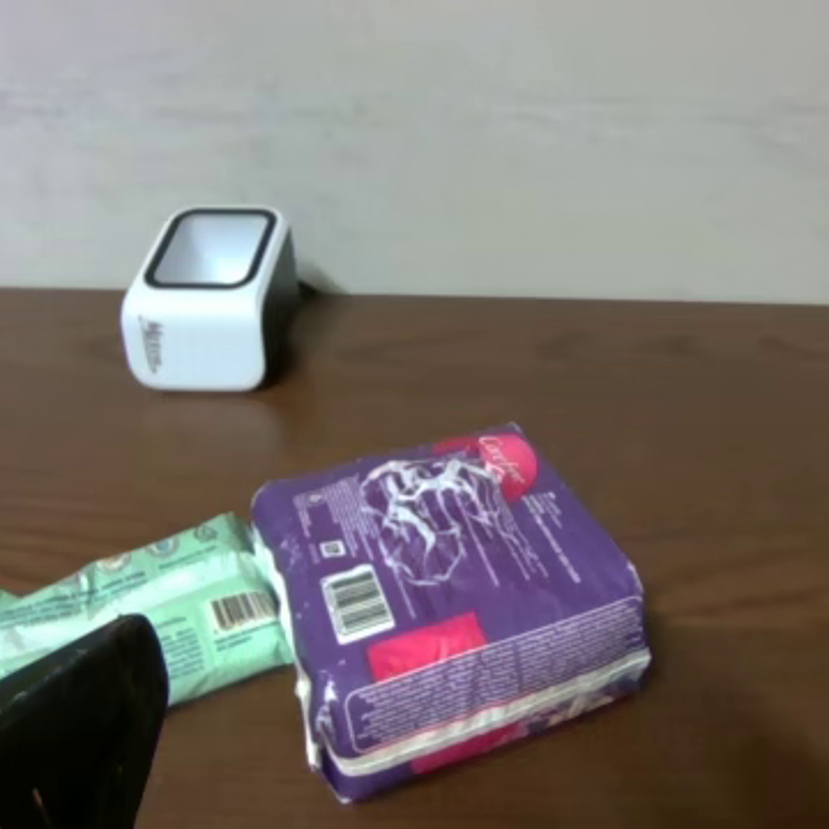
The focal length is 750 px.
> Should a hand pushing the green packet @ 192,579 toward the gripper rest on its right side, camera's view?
no
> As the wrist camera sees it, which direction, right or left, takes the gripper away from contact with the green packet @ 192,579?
right
